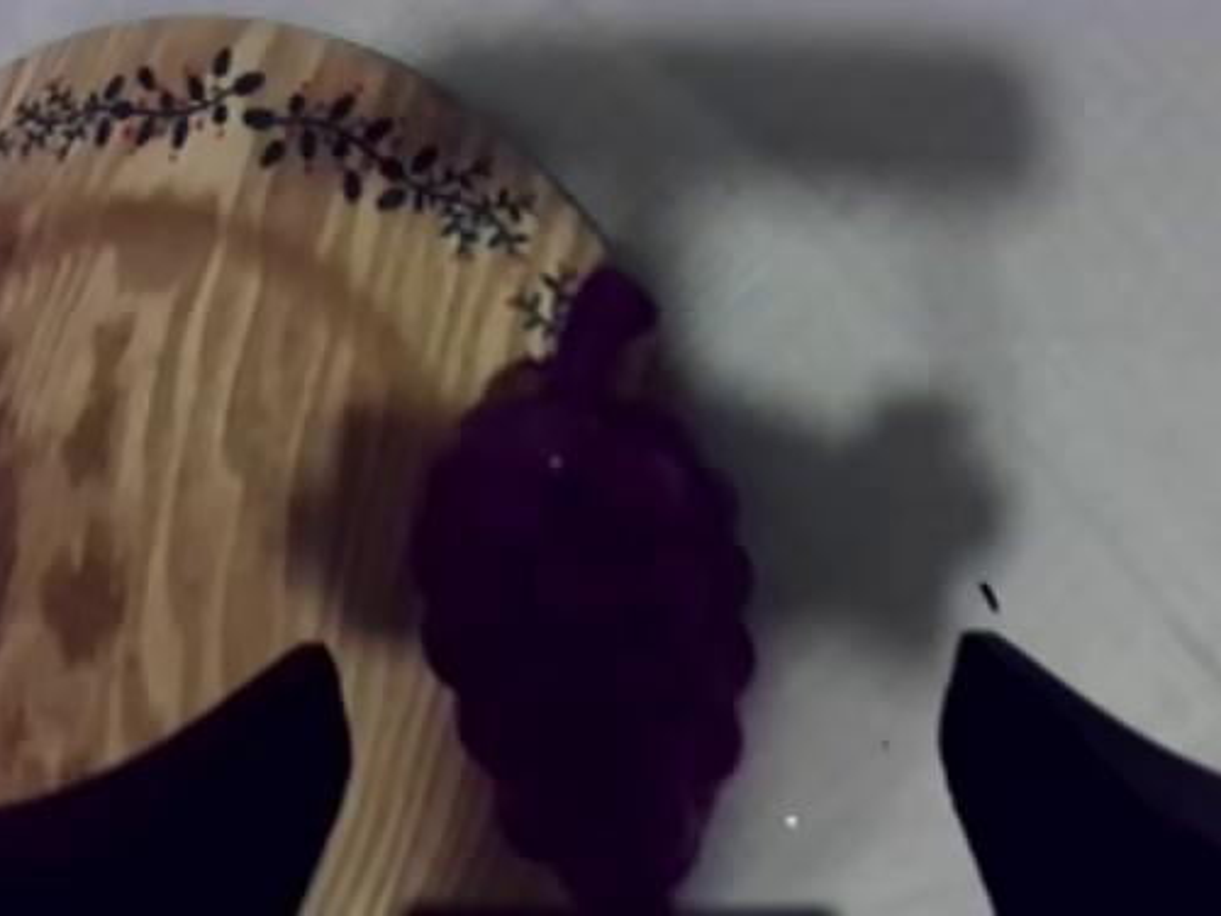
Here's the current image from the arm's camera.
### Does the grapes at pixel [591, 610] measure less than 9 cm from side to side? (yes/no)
Yes

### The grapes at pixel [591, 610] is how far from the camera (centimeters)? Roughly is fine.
15 cm

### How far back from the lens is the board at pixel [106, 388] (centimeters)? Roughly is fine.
20 cm

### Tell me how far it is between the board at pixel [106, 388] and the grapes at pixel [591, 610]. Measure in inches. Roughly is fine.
6 in

